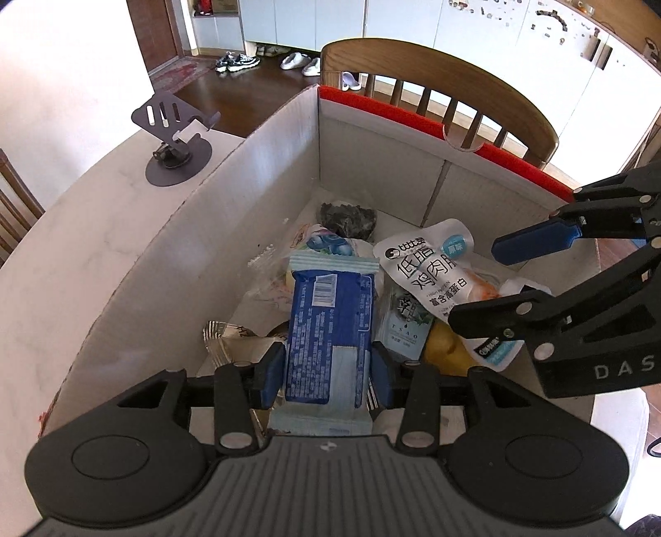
Query: Using depth, how far is the spot at (371, 232) from the spot at (255, 234)? In mm, please.
Result: Roughly 87 millimeters
Query: Using depth, how far is the spot at (206, 137) from the spot at (458, 458)? In mm, please.
Result: Roughly 385 millimeters
Query: Using depth, how far is the spot at (362, 483) from the spot at (326, 338)? In mm, please.
Result: Roughly 101 millimeters
Query: The spot at (206, 137) or the spot at (326, 338): which one is farther away from the camera?
Result: The spot at (206, 137)
Query: Which object has the greater depth, the spot at (458, 458) or the spot at (371, 232)?
Result: The spot at (371, 232)
Query: Where along the depth axis is the spot at (255, 234), counting from the camera? In mm, please.
Result: Roughly 211 millimeters
